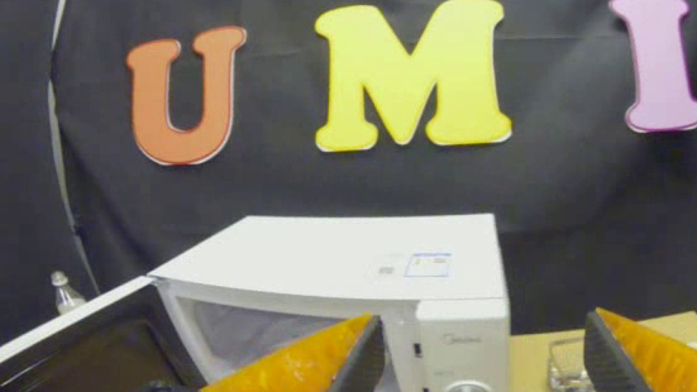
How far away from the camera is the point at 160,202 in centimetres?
74.5

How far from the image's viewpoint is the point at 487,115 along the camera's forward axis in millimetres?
649

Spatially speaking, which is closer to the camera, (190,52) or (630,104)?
(630,104)

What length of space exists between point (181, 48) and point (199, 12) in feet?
0.282

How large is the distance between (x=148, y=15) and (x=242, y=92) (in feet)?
0.927

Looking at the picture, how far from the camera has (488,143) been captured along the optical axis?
65.8cm

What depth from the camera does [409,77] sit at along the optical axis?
67.5cm

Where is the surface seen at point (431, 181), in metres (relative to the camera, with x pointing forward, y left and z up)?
(0.700, -0.146, 0.029)

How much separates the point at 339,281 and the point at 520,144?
0.427m

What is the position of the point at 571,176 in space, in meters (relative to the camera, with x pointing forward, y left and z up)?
(0.619, -0.381, 0.035)

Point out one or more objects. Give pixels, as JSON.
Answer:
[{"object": "small wire basket", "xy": [571, 381]}]

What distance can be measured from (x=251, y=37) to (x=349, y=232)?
0.446 meters

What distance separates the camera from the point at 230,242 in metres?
0.570

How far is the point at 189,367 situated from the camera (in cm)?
46.4

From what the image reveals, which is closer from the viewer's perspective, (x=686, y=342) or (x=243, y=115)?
(x=686, y=342)

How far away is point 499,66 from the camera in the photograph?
62.4 centimetres

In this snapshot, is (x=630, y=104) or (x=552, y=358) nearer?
(x=552, y=358)

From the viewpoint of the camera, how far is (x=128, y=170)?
74.0 centimetres
